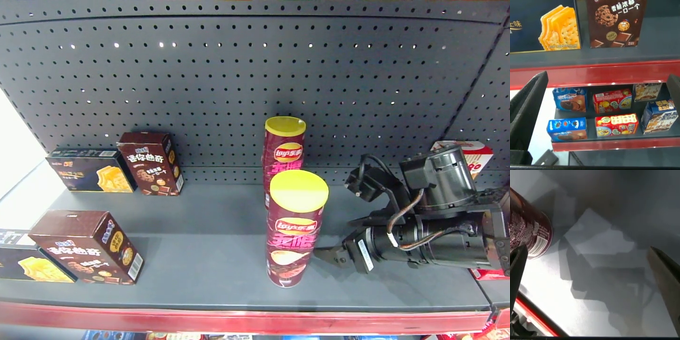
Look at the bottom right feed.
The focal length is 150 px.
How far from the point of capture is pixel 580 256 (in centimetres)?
19.8

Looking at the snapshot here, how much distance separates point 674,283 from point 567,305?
135 mm

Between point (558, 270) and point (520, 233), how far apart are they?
0.085 m

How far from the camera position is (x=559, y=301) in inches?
7.57

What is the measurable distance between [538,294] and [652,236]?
0.162 meters

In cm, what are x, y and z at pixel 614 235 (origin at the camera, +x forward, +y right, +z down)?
(20.1, 2.4, -2.5)

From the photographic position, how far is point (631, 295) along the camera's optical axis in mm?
195

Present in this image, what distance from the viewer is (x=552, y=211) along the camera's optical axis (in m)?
0.202

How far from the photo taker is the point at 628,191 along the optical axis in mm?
206

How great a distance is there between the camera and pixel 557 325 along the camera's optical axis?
0.189m

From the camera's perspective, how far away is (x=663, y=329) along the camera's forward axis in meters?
0.192

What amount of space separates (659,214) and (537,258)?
0.549 feet

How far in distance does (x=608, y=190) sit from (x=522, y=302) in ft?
0.611

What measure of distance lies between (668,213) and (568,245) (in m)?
0.132

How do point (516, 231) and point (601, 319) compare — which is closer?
point (516, 231)

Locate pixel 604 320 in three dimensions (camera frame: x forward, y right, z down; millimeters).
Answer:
(191, 11, 80)

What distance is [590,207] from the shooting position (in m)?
0.204

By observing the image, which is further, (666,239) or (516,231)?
(666,239)

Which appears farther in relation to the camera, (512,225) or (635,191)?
(635,191)

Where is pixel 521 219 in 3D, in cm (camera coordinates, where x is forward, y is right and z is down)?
(11.5, -5.8, -2.8)

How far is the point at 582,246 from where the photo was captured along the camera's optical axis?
0.654 feet
